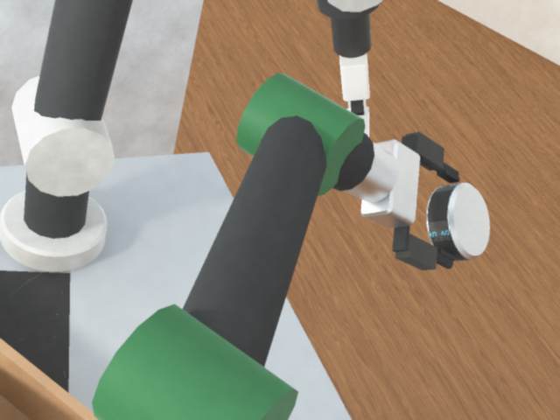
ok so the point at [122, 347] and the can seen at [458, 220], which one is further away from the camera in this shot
can seen at [458, 220]
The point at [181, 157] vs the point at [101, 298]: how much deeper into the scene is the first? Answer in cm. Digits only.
25.2
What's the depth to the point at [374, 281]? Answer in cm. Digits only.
254.2
